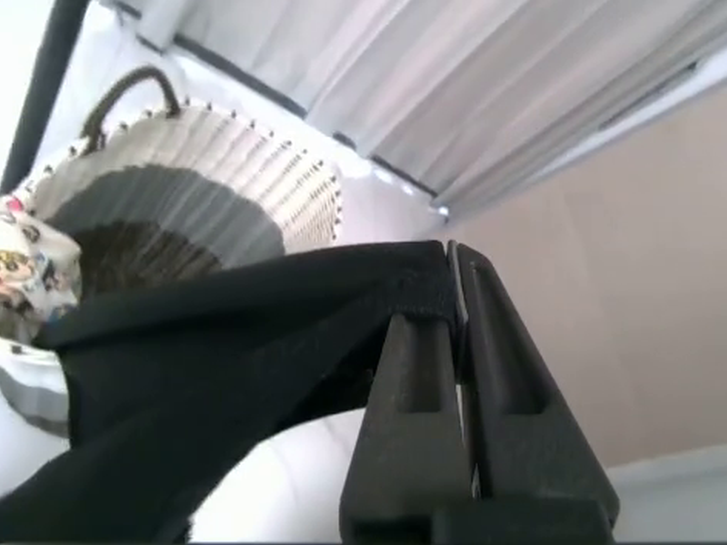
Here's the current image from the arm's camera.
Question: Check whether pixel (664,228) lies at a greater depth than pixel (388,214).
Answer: No.

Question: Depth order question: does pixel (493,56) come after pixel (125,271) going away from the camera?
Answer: Yes.

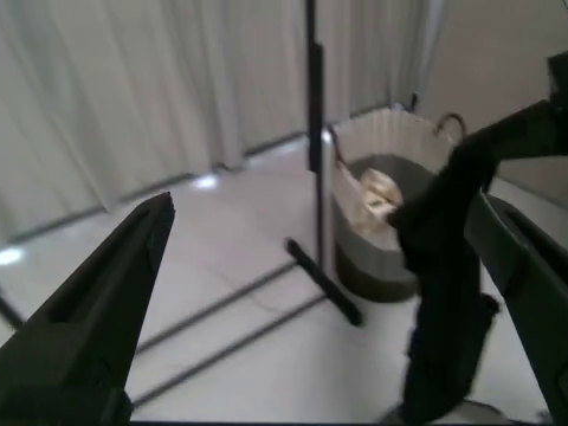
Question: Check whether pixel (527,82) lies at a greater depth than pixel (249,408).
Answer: Yes.

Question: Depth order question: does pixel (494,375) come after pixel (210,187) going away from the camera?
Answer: No.

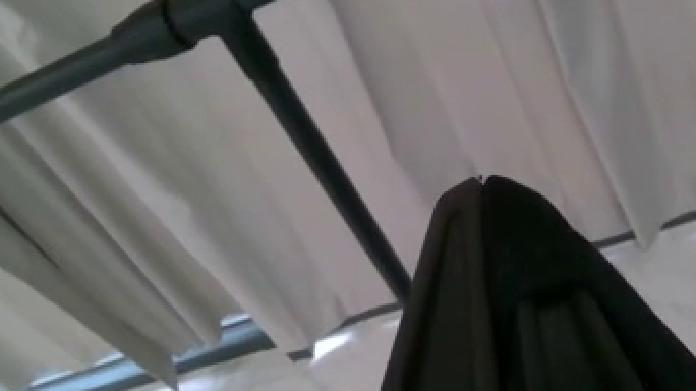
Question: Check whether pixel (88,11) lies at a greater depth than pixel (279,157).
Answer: No.

